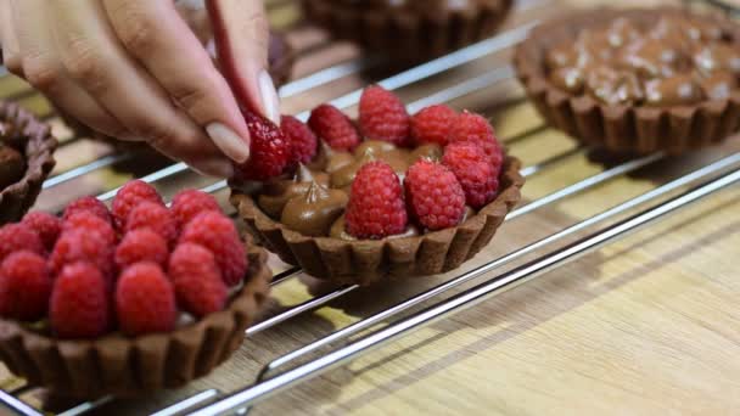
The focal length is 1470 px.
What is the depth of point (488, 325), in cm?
45.7
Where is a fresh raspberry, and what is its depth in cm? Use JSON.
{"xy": [375, 203], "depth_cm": 43.5}
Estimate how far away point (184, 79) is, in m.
0.42
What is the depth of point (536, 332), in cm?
45.4
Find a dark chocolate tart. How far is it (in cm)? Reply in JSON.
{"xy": [385, 249], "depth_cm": 43.8}
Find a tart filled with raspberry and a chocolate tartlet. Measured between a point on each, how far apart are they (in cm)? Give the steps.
Tart filled with raspberry: at (376, 189), depth: about 43.4 cm
Chocolate tartlet: at (348, 257), depth: about 44.0 cm
Difference across the image: about 2.2 cm
Depth difference = 44.0 - 43.4 = 0.6 cm
Straight-line distance = sqrt(difference across the image^2 + depth difference^2) = sqrt(2.2^2 + 0.6^2) = 2.3 cm
